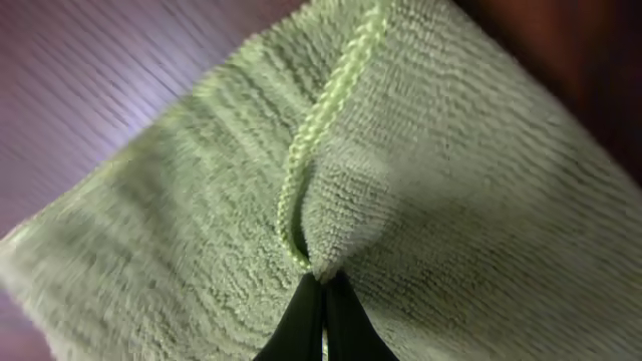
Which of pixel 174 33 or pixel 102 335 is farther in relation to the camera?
pixel 102 335

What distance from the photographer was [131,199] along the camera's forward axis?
0.103 m

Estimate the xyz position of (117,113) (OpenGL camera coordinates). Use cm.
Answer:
(-6.0, 2.0, -9.7)

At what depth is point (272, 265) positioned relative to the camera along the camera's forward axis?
10.4cm

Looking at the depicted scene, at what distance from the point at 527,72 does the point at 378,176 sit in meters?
0.044

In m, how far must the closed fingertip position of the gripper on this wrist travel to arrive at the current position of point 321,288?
0.013

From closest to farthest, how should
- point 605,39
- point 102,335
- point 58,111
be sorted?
point 605,39, point 58,111, point 102,335

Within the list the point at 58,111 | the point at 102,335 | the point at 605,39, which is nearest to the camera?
the point at 605,39

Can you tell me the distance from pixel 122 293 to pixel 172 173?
50 mm

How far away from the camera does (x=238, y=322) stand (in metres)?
0.112

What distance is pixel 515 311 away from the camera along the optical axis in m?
0.101

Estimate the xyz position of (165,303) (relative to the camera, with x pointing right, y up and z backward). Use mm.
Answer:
(-54, -44, -113)

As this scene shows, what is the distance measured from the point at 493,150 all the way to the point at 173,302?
4.40 inches

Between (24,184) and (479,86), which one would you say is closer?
(479,86)

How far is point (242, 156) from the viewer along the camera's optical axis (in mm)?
93

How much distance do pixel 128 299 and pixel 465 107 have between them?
0.409 feet

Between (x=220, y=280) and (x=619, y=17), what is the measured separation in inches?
5.01

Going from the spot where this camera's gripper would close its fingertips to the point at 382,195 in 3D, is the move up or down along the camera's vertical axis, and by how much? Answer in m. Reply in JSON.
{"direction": "up", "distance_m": 0.030}

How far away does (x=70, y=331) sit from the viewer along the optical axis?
121 millimetres

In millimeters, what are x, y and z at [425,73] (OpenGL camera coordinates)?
(26, 26, -79)

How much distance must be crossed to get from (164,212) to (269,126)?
0.046 metres

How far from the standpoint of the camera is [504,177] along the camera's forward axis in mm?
85

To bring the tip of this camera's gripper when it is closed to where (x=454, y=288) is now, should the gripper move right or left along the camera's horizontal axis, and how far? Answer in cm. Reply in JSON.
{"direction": "right", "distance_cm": 4.3}

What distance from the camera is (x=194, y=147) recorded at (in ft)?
0.314

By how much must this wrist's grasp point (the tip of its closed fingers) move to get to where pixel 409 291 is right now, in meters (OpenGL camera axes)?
(0.029, 0.000, -0.007)

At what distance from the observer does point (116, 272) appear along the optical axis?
0.112 m
